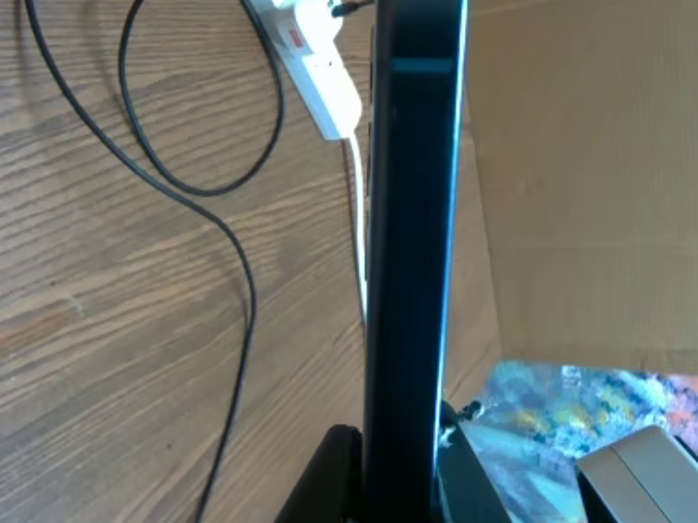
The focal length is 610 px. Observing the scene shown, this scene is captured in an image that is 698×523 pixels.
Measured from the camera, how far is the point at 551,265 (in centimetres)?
99.6

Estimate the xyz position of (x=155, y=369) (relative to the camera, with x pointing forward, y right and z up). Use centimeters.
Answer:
(45.2, -14.2, -7.9)

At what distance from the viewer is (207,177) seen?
494mm

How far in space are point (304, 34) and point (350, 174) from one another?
0.186m

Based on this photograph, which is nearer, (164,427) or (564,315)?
(164,427)

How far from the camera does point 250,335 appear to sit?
53.7 cm

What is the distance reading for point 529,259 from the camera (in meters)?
1.012

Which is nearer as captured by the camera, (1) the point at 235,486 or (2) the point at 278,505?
(1) the point at 235,486

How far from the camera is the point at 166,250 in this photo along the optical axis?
1.509ft

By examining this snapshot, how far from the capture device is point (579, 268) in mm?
974

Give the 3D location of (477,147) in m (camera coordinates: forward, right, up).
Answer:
(0.995, 0.214, 0.189)

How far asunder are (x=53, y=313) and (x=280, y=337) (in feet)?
0.739

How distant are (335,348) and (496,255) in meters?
0.489

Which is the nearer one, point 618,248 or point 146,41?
point 146,41

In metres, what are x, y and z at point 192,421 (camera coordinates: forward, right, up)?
(0.482, -0.122, -0.125)

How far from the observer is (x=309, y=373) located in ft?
1.994

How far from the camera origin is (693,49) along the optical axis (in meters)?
0.796

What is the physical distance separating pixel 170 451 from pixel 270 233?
20.4cm

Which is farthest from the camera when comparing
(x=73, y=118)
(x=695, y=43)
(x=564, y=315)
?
(x=564, y=315)

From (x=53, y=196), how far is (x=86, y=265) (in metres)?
0.050

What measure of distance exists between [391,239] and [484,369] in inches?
39.14

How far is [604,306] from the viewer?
97.4 cm

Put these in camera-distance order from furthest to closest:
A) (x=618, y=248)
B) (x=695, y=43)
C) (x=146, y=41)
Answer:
(x=618, y=248)
(x=695, y=43)
(x=146, y=41)
